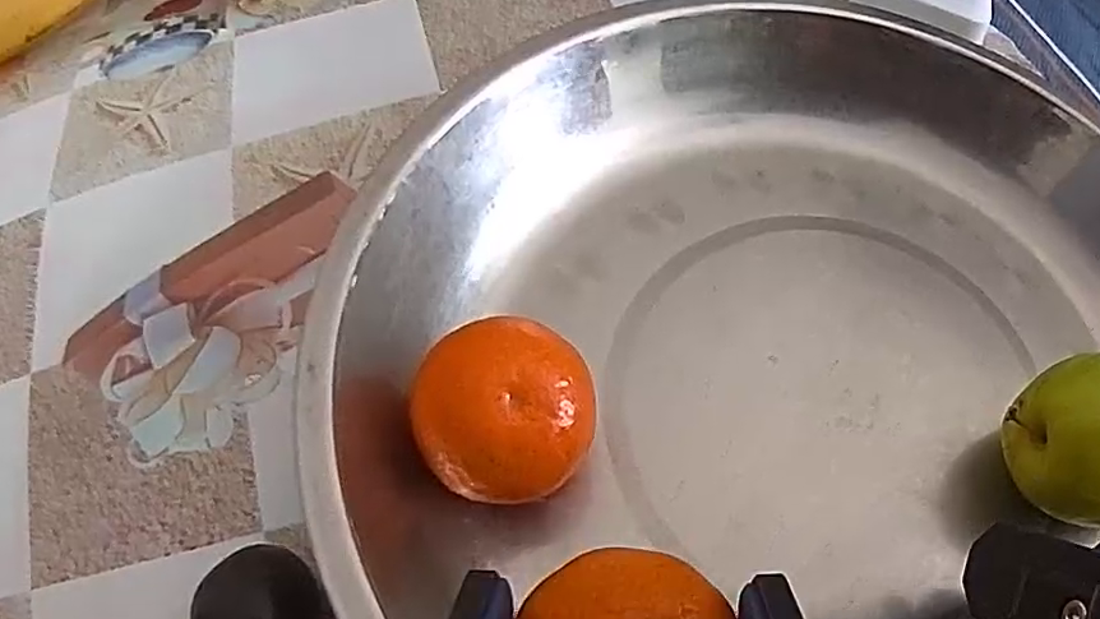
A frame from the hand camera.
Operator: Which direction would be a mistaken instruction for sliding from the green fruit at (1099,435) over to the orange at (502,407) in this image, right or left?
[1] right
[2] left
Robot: 1
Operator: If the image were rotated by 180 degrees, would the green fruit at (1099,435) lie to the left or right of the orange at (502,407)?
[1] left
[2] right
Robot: 1
